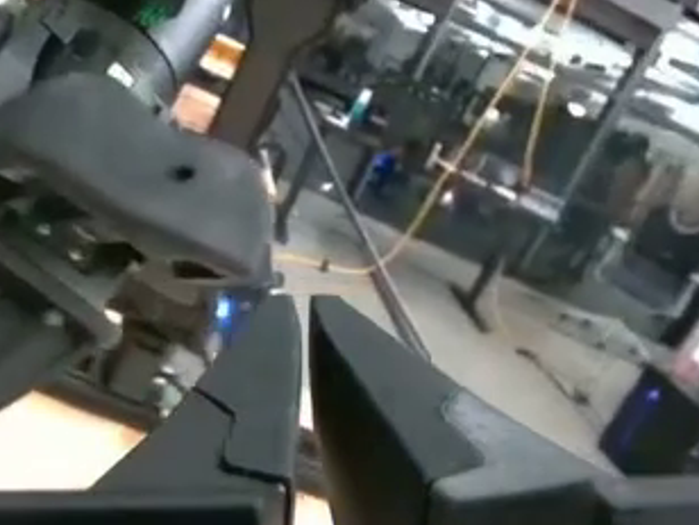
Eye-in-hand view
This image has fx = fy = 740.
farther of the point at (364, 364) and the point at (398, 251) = the point at (398, 251)
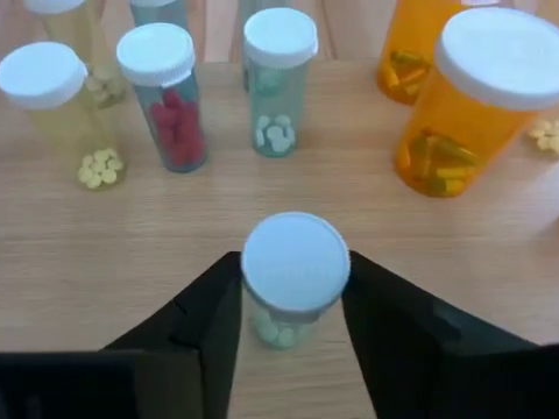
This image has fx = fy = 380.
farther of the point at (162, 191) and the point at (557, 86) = the point at (162, 191)
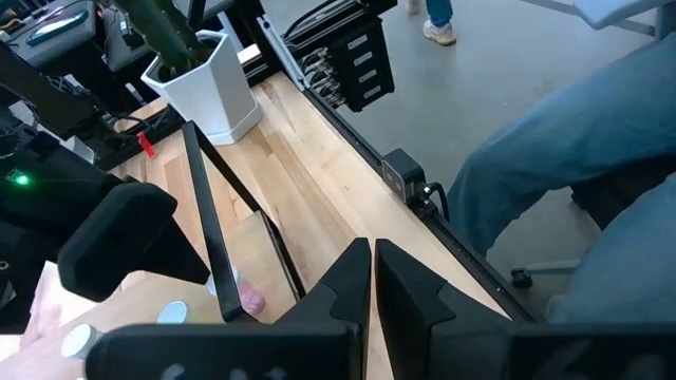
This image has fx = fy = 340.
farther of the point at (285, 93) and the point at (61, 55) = the point at (61, 55)
